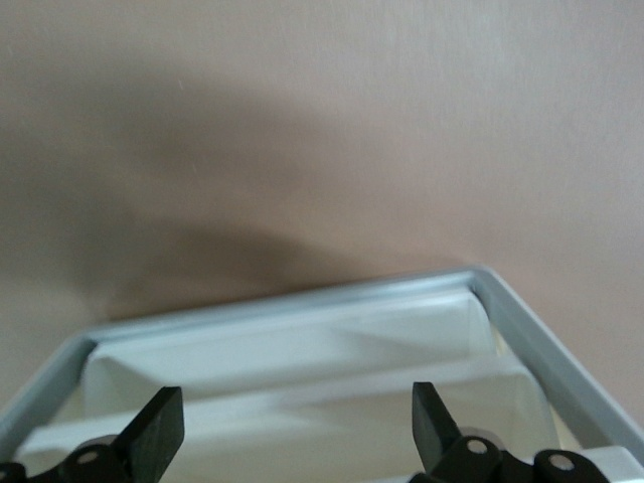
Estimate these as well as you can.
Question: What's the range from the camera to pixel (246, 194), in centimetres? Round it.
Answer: 24 centimetres

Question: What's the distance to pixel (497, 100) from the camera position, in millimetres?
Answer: 214 millimetres

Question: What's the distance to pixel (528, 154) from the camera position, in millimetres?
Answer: 228 millimetres

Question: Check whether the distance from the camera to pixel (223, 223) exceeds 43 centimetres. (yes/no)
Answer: no

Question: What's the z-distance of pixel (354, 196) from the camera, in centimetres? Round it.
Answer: 24 centimetres

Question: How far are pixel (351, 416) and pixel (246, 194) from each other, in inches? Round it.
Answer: 5 inches

